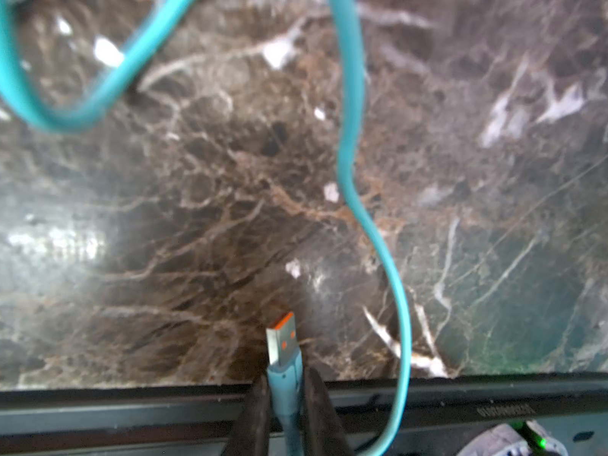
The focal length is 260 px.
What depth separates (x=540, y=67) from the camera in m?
0.095

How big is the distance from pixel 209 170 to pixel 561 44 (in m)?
0.123

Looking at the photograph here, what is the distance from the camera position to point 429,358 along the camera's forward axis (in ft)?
0.374

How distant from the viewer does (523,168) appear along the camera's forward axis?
103 millimetres

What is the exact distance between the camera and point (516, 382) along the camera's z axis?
13.2 cm

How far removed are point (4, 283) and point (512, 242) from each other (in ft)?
0.568

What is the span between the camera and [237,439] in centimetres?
6.1

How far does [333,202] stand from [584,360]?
167 mm

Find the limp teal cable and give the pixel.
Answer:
(347, 158)

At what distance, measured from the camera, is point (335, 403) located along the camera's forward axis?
0.339ft

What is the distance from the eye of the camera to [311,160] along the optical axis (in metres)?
0.080

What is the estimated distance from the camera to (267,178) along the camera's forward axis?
0.253 feet

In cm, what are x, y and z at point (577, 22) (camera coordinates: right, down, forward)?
(9.0, -6.4, 9.4)

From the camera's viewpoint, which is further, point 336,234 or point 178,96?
point 336,234

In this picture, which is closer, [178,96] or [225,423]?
[178,96]

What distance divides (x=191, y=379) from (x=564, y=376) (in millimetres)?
187

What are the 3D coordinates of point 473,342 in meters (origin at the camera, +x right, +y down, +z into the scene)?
(0.075, 0.048, 0.119)
